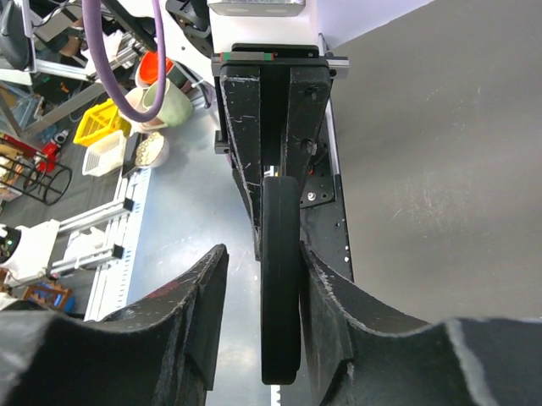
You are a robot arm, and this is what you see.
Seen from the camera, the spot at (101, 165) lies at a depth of 2.464 m.
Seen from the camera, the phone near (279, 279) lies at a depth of 0.114 m.
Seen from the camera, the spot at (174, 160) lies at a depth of 0.793 m.
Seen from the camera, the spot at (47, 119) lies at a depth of 3.190 m.
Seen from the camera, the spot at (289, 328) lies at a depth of 0.112 m.
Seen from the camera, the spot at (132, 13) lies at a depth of 0.440 m.
